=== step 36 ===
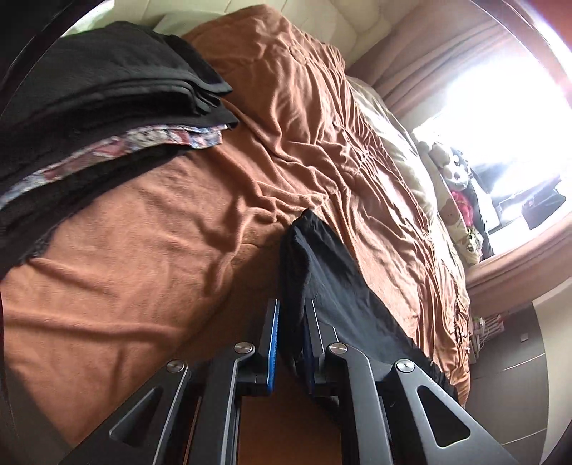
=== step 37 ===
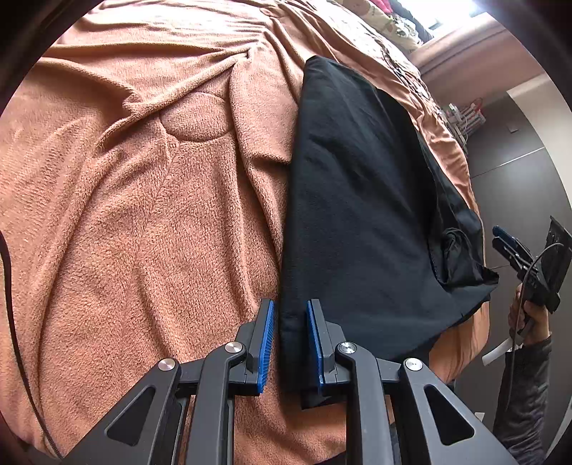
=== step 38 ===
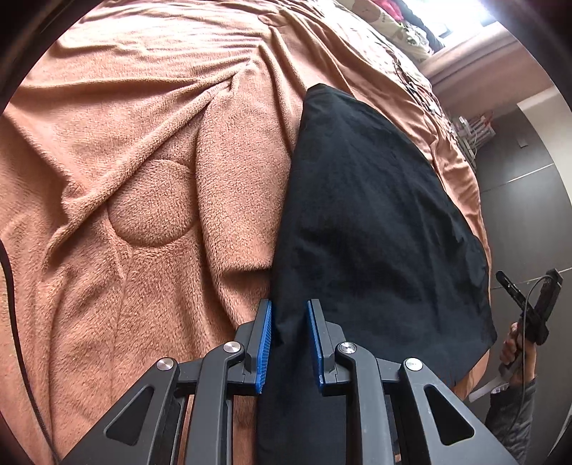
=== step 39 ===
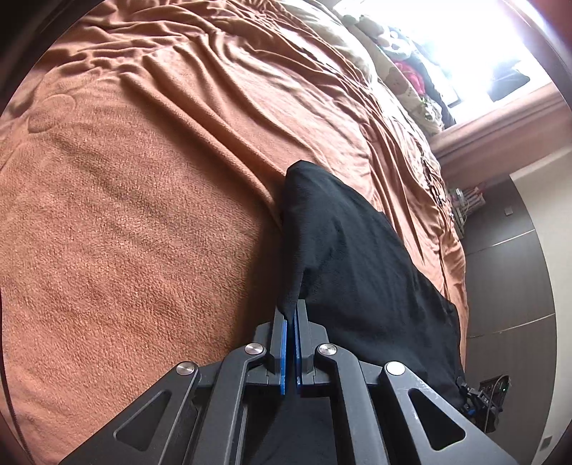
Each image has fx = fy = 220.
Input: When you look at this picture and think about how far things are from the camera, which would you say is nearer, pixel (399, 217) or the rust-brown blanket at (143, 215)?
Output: rust-brown blanket at (143, 215)
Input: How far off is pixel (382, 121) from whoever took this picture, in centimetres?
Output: 45.2
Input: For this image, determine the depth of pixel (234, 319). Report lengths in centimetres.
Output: 13.4
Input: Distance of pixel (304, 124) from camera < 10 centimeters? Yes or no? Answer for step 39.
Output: no
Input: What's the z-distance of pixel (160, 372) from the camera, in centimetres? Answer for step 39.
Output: 9.3
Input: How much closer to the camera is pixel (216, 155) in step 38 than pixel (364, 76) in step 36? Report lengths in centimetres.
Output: 89.9
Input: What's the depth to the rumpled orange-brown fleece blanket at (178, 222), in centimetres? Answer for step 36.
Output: 20.0
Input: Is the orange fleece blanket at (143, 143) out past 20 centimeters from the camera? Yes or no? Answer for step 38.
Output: no
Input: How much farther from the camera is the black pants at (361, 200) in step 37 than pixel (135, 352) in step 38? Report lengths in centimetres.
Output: 8.0
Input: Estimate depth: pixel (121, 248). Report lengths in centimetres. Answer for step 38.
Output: 8.7
